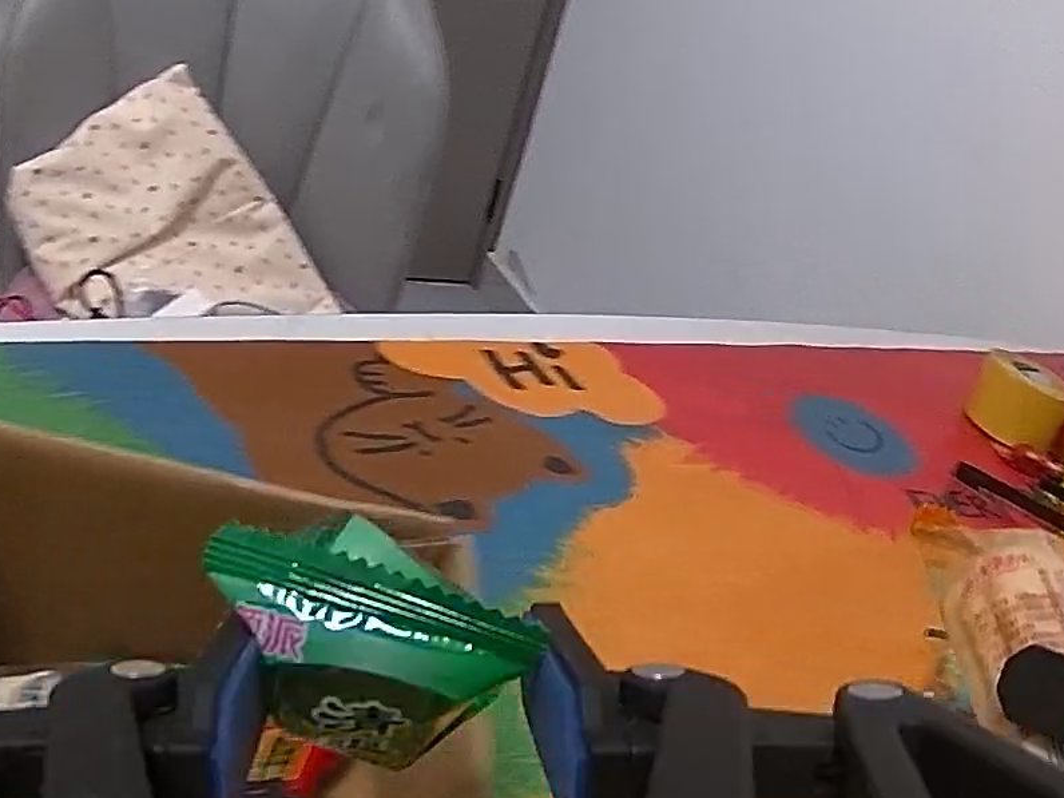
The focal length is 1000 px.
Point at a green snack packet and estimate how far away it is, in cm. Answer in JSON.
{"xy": [372, 648], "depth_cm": 13.0}
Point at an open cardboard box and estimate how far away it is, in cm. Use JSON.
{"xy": [11, 528], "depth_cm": 27.3}
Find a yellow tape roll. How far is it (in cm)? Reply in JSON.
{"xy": [1020, 397], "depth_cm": 63.0}
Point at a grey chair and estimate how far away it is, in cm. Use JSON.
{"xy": [225, 87], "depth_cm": 104.1}
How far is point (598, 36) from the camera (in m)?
1.895
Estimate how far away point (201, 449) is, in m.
0.445
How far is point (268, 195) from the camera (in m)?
1.033
